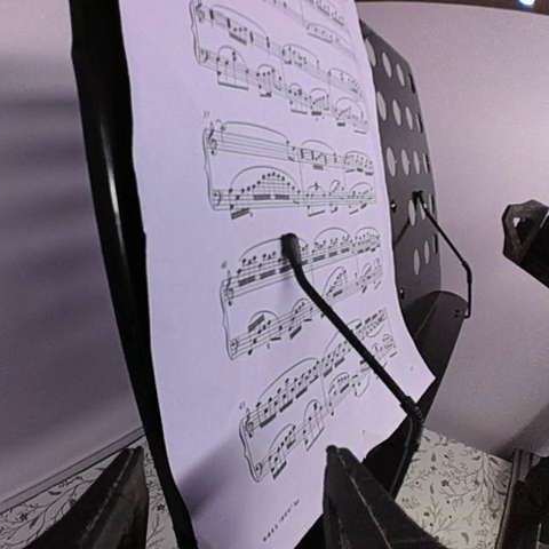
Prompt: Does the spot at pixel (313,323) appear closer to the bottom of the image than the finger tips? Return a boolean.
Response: false

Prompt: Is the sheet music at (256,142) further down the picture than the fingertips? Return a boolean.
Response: false

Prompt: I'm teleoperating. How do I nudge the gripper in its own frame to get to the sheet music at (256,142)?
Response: right by 0.3 inches / up by 2.8 inches / forward by 3.0 inches

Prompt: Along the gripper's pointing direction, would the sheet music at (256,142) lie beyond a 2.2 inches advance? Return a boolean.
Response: true

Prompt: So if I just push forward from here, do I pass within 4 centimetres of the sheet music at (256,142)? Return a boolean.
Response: false

